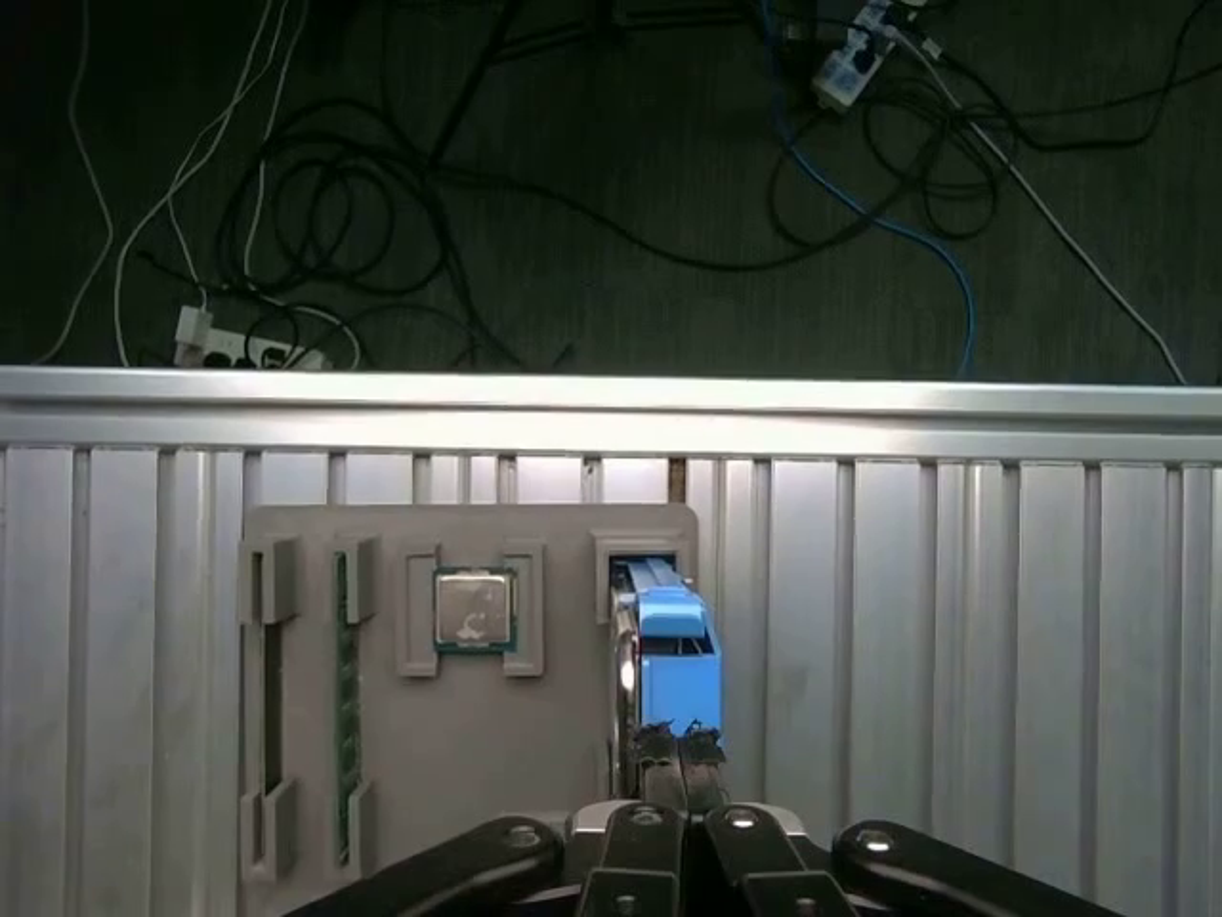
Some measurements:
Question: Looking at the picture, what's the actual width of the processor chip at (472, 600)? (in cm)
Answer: 3.4 cm

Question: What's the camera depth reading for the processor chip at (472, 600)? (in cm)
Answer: 33.1 cm

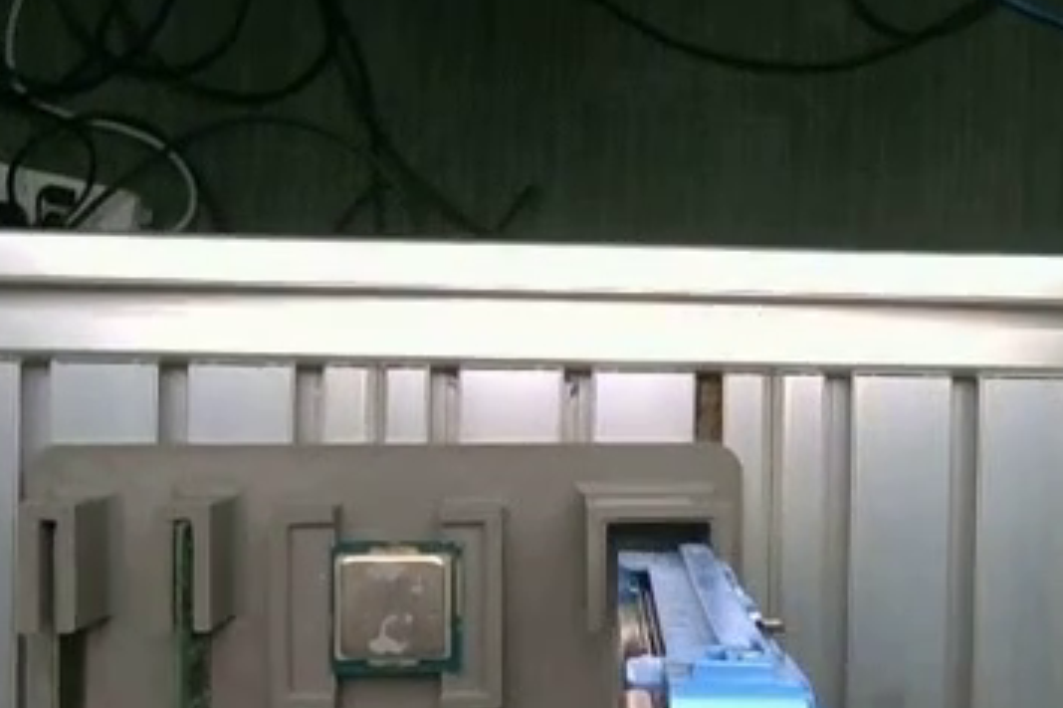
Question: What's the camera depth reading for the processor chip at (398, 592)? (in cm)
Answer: 33.1 cm

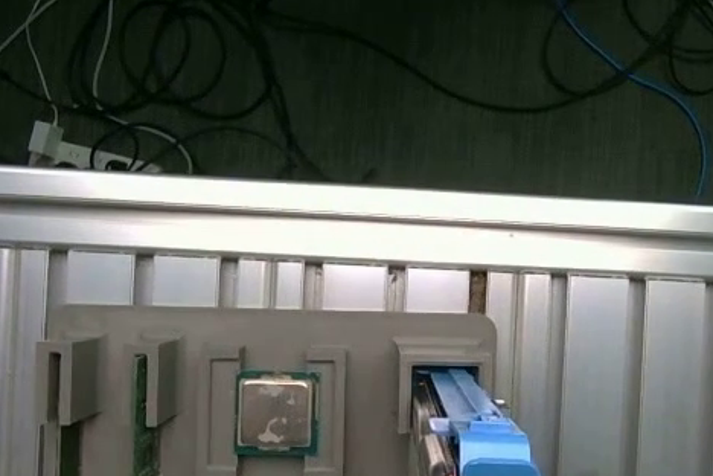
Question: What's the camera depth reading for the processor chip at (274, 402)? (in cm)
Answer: 26.6 cm

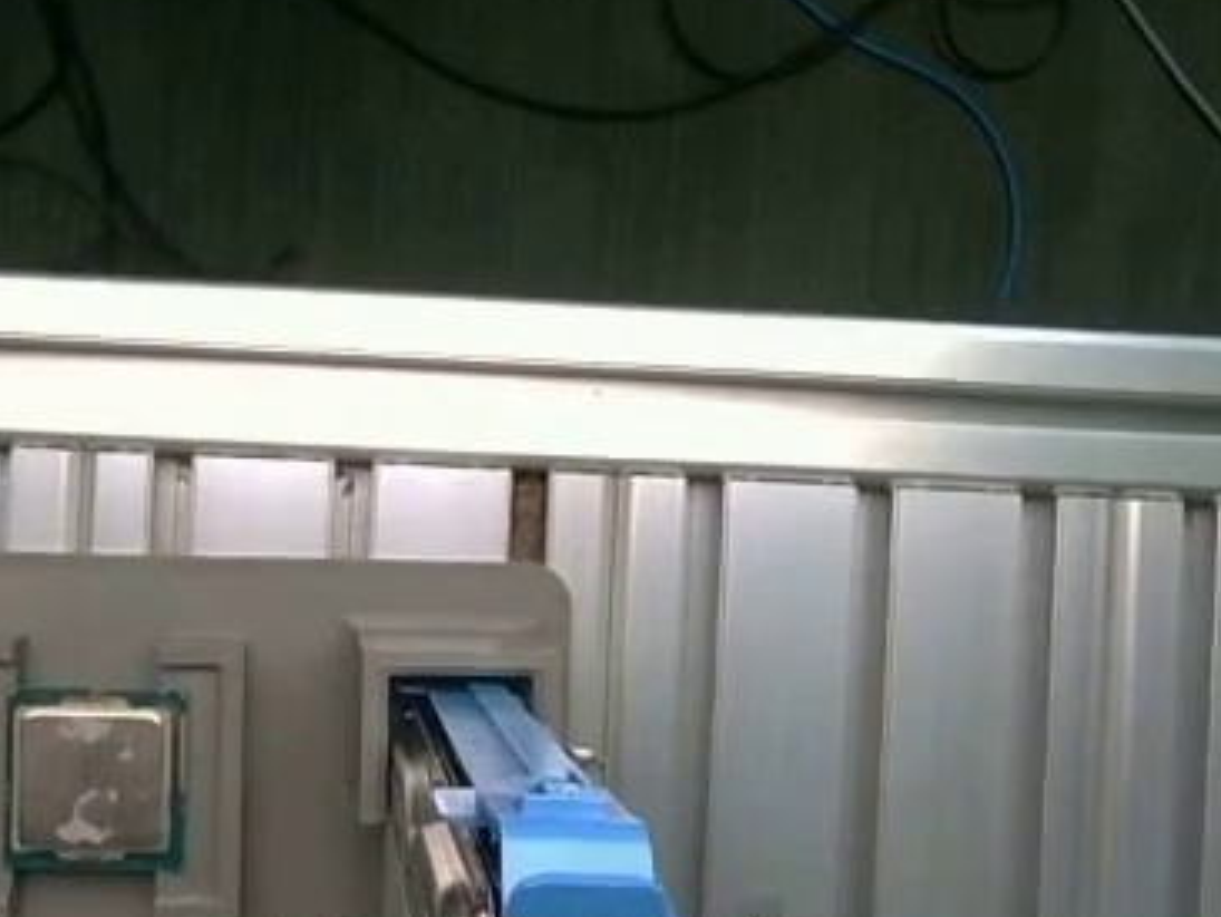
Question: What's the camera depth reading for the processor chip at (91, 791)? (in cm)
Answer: 27.0 cm

